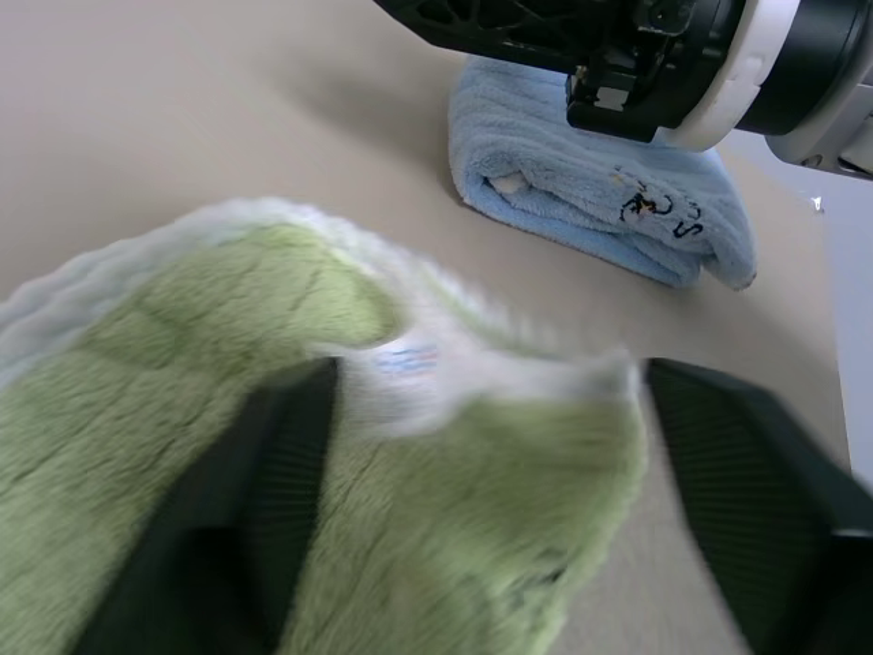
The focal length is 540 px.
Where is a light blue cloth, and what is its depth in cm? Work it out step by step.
Location: (656, 210)
Endpoints: (450, 117), (750, 230)
Size in the image = √((750 - 450)² + (230 - 117)²) = 321 px
Real size ≈ 15.7 cm
Distance from the camera = focal length × real size / size in the image = 540 × 15.7 / 321 = 26.4 cm
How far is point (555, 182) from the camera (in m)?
0.244
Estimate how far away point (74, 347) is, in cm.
9.4
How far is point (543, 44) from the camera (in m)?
0.150
